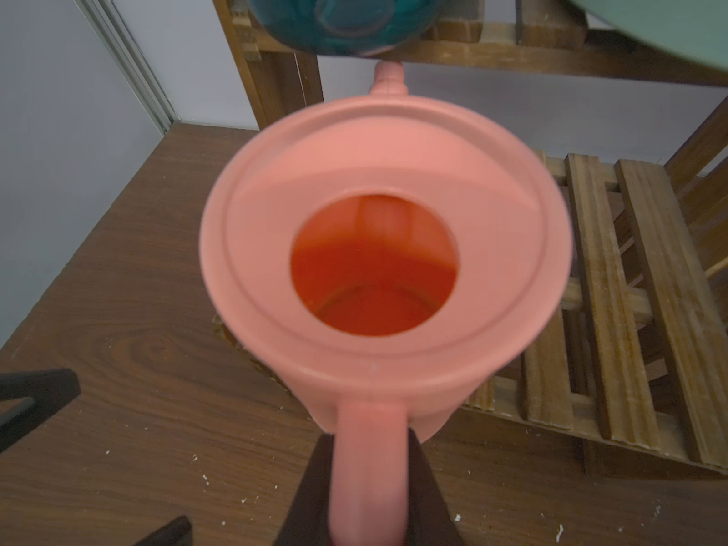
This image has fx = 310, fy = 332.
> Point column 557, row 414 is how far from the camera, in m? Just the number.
0.156
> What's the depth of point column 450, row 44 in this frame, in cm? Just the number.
13.5
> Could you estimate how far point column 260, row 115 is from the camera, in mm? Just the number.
215
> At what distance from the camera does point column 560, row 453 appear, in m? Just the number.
0.286
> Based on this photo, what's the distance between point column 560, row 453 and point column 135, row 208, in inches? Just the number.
24.5
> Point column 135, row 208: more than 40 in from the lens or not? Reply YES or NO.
NO
